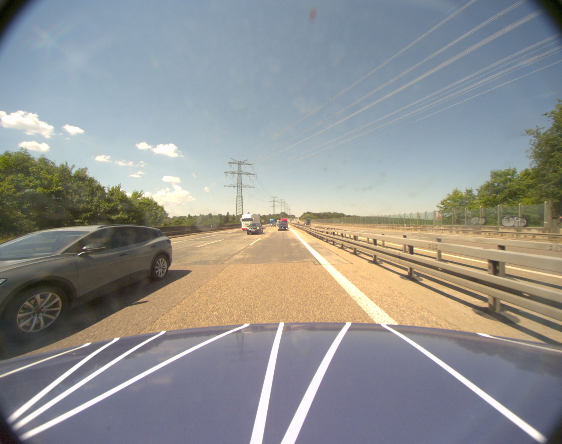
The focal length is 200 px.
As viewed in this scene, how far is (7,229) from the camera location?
51.3 ft

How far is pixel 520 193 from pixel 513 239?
8.38 m

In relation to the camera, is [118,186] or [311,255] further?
[118,186]

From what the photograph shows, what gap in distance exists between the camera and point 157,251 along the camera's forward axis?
18.0 feet

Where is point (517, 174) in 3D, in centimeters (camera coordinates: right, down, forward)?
(2869, -601, 2404)

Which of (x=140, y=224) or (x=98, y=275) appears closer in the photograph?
(x=98, y=275)

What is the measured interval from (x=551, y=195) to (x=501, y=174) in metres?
7.82

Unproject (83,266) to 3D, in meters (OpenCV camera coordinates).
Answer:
(-3.53, 0.74, 3.50)

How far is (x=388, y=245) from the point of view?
597 centimetres

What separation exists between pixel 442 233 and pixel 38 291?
36624mm

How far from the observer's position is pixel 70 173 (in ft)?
70.4

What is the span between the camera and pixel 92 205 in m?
20.6

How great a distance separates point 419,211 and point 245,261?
3922 cm

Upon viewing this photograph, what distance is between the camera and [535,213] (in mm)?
21345

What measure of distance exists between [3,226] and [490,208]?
51083mm

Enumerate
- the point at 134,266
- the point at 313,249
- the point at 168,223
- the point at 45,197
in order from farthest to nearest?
the point at 168,223 > the point at 45,197 > the point at 313,249 > the point at 134,266

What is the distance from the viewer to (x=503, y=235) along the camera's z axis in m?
22.3

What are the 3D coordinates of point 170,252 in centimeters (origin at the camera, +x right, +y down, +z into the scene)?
(-346, 87, 610)

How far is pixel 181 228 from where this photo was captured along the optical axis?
3023 centimetres

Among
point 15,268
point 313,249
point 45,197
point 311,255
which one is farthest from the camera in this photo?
point 45,197

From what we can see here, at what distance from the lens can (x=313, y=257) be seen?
920cm

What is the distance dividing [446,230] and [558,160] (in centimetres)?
1383

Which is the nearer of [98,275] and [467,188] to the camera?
[98,275]
